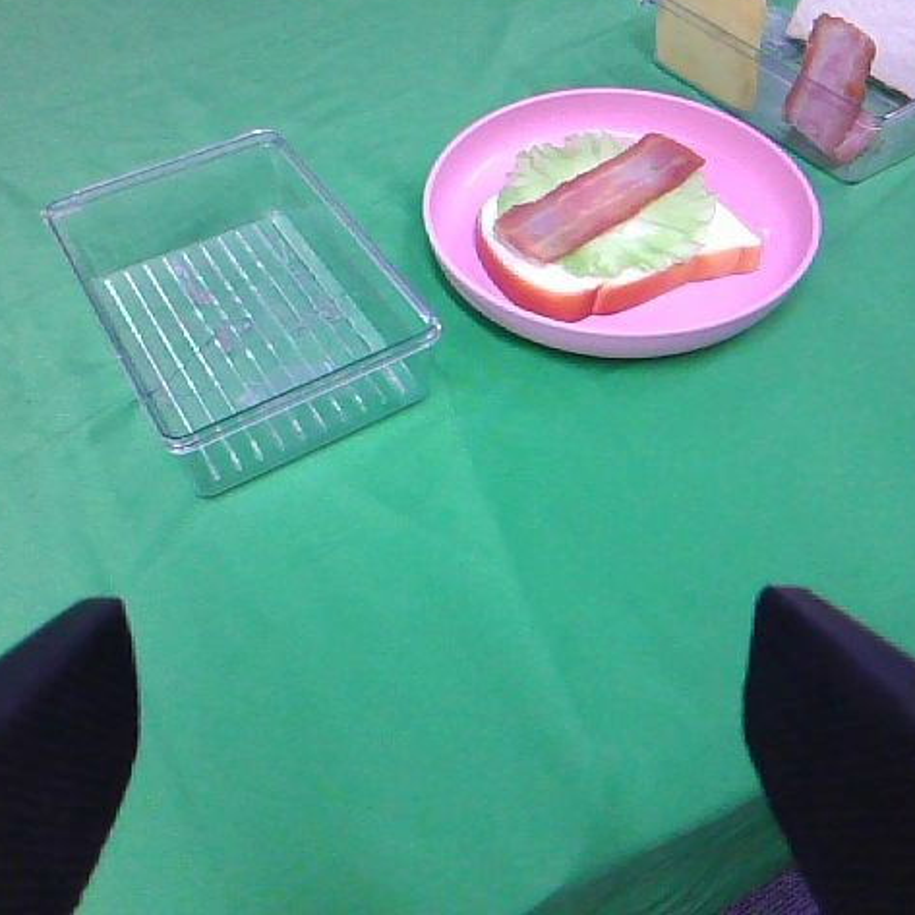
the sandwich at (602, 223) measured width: 0.13 m.
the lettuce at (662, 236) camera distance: 0.50 m.
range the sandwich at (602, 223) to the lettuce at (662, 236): 0.03 m.
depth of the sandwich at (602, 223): 0.51 m.
